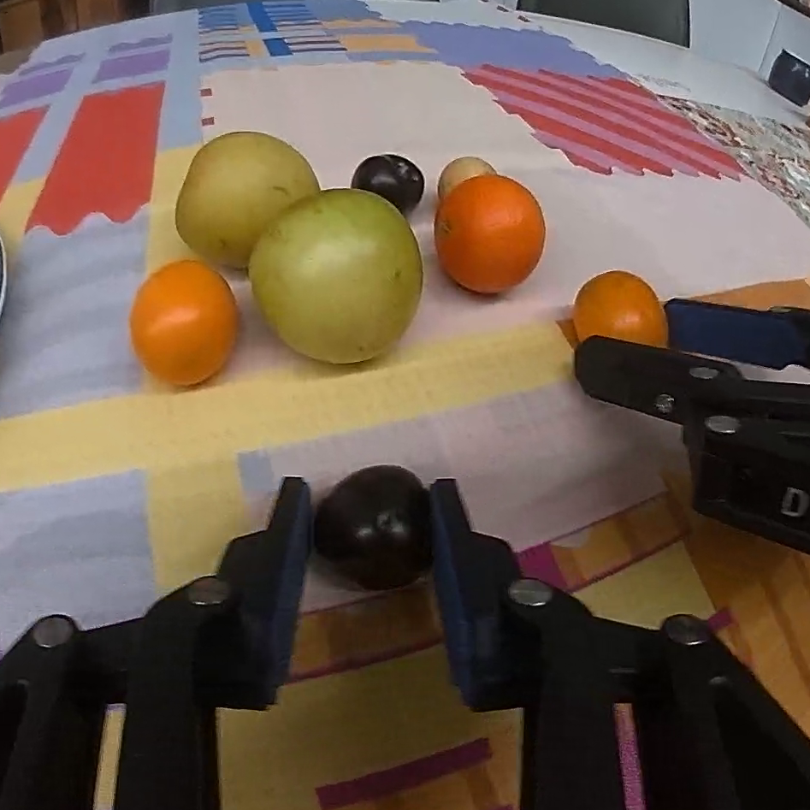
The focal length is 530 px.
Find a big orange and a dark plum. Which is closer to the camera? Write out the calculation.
Big orange: at (490, 233), depth ≈ 15.7 cm
Dark plum: at (375, 529), depth ≈ 10.6 cm
Compare the depths: 10.6 < 15.7
Closer: dark plum
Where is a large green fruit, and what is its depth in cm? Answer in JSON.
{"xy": [336, 276], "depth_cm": 12.9}
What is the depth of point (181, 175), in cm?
22.3
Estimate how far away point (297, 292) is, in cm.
13.0
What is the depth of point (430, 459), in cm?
13.9
